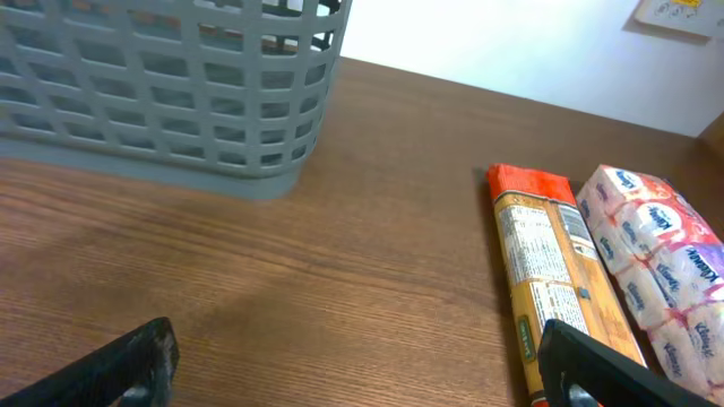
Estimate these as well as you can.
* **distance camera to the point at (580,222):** 33.5 centimetres.
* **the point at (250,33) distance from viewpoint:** 19.7 centimetres.
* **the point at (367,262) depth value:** 29.4 centimetres.
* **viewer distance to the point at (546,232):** 31.1 centimetres.
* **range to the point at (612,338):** 24.8 centimetres.
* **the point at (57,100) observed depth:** 24.3 centimetres.
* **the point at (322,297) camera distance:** 26.4 centimetres.
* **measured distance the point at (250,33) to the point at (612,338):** 30.0 centimetres.
